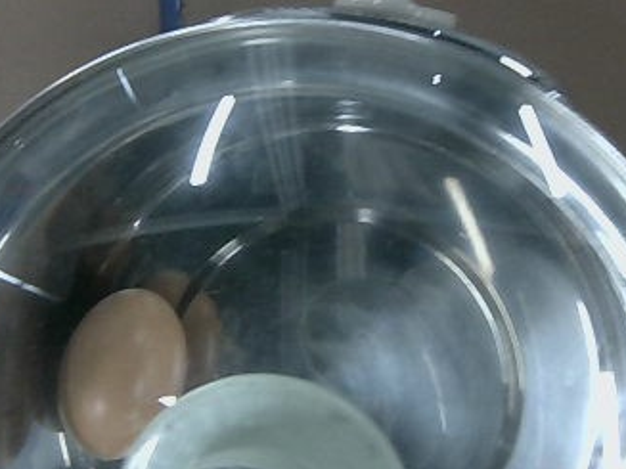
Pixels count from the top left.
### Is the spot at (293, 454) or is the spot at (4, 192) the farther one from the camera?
spot at (4, 192)

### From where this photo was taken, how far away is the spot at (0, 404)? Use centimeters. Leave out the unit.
28.2

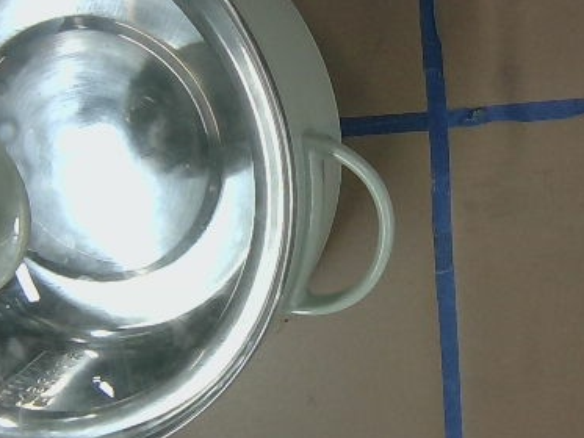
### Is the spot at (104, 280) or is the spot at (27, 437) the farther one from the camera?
spot at (104, 280)

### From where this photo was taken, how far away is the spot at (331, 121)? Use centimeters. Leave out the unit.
32.1

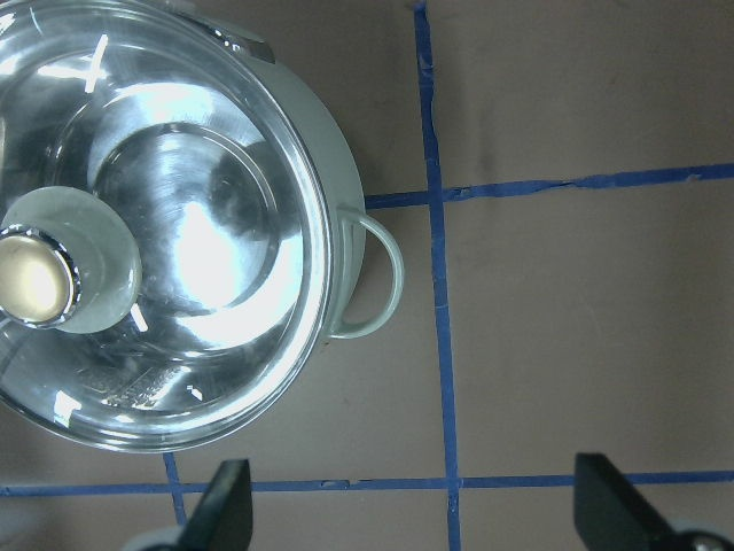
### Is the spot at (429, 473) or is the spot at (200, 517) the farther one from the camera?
spot at (429, 473)

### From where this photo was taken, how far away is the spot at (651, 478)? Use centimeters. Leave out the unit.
41.7

